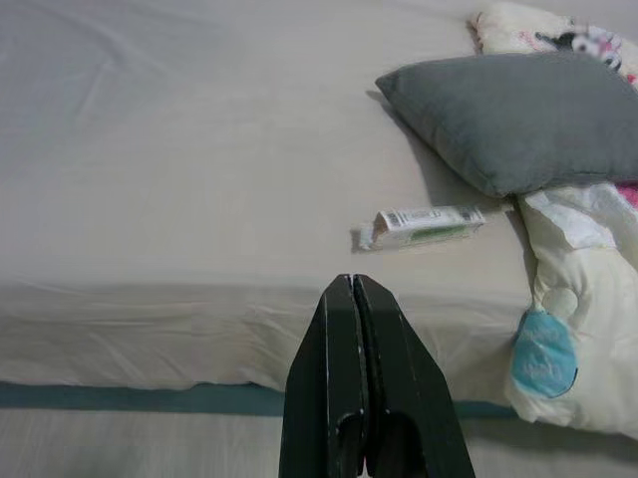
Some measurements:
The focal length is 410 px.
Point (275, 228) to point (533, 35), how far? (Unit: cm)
Approx. 85.2cm
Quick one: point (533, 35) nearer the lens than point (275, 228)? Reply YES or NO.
NO
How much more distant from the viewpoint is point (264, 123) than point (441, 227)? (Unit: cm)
Approx. 10.5cm
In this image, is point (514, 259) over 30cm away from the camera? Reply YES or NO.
YES
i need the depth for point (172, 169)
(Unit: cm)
Approx. 50.1cm
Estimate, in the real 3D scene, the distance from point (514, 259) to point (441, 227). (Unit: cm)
Approx. 11.9cm
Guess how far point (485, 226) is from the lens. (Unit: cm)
Approx. 53.0cm
